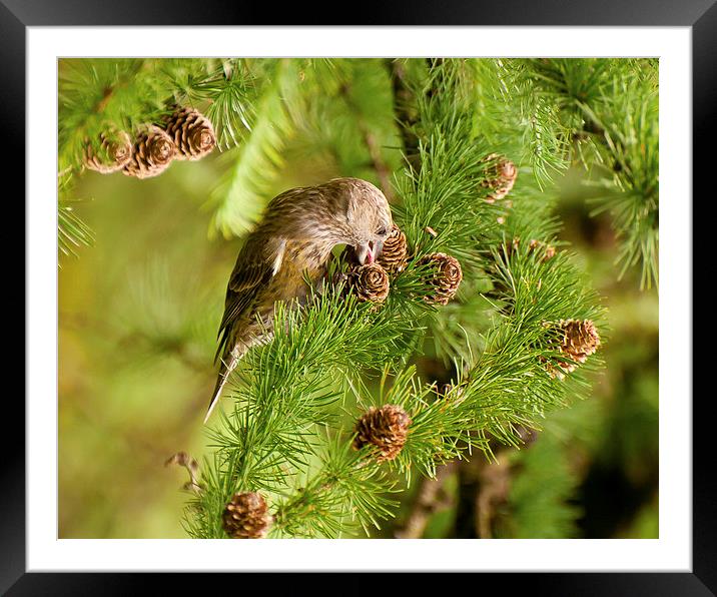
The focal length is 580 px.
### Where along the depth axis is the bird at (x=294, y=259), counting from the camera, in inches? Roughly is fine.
11

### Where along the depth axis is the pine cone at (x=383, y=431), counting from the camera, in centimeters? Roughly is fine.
26

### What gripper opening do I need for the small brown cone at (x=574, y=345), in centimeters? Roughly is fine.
3

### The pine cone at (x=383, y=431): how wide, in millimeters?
24

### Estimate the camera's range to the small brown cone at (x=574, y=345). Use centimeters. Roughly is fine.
27

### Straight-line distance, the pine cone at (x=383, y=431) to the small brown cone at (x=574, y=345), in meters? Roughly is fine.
0.10

